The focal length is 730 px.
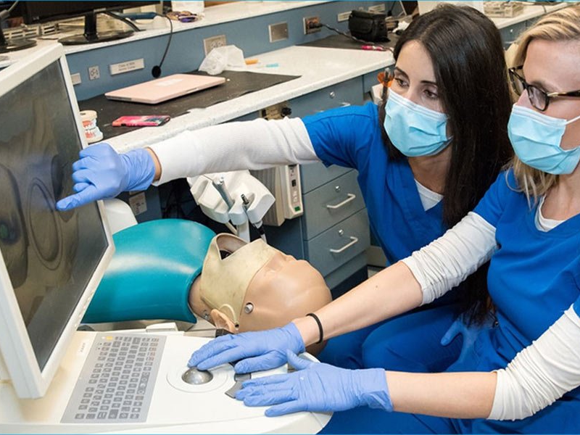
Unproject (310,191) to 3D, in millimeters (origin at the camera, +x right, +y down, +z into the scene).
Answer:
(67, -83, 2357)

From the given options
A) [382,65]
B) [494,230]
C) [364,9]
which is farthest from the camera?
[364,9]

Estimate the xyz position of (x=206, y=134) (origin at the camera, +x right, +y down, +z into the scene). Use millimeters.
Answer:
(-169, -169, 1493)

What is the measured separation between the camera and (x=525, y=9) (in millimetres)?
3620

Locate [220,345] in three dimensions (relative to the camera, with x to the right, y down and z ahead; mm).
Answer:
(-96, 178, 1016)

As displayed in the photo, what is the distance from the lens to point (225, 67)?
103 inches

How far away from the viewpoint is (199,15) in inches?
108

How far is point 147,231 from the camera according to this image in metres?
1.44

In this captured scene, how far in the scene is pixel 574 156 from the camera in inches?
43.5

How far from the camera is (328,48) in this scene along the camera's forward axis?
2.94m

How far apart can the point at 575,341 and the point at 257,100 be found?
133 cm

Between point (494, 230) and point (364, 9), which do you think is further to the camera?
point (364, 9)

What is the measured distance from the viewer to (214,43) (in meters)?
2.70

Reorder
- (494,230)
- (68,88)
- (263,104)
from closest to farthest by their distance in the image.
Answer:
(68,88), (494,230), (263,104)

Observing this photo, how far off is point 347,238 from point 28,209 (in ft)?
5.87

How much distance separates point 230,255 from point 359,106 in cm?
53

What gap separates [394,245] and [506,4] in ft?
7.38

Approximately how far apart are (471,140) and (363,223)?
48.4 inches

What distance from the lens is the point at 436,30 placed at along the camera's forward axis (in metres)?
1.37

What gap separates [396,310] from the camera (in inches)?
51.7

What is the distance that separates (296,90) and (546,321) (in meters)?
1.29

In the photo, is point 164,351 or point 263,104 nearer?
point 164,351

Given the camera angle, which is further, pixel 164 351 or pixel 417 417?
pixel 417 417
